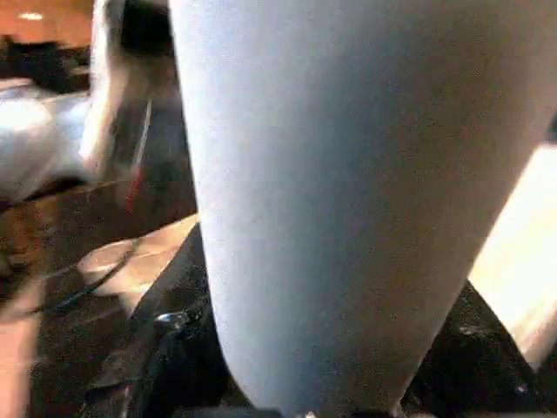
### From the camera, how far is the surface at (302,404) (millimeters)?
73 millimeters

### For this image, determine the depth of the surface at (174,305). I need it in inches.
2.8 inches

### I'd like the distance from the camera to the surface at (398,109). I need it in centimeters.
3.9 centimeters

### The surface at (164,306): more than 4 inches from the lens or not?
no

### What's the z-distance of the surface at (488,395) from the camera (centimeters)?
6.5 centimeters

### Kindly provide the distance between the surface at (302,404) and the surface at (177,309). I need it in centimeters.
3.4 centimeters

